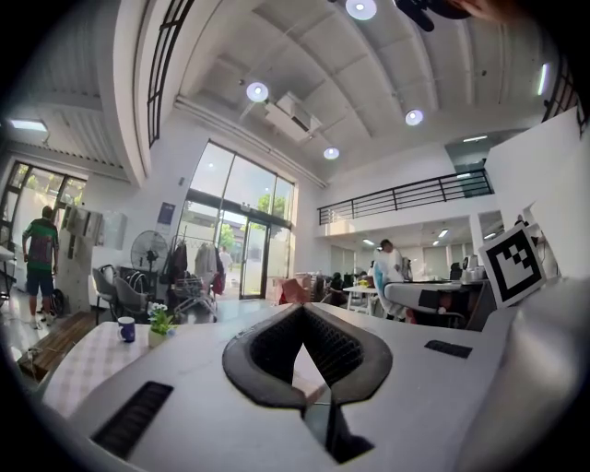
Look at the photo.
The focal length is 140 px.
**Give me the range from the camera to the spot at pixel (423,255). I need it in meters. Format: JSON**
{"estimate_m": 6.64}

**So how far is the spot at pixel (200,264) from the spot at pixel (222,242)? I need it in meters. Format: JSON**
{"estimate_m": 0.93}

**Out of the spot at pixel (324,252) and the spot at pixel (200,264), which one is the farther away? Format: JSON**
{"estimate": "spot at pixel (324,252)"}

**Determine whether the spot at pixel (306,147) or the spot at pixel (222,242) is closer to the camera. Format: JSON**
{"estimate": "spot at pixel (222,242)"}

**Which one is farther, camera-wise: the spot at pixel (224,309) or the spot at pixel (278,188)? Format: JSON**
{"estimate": "spot at pixel (278,188)"}

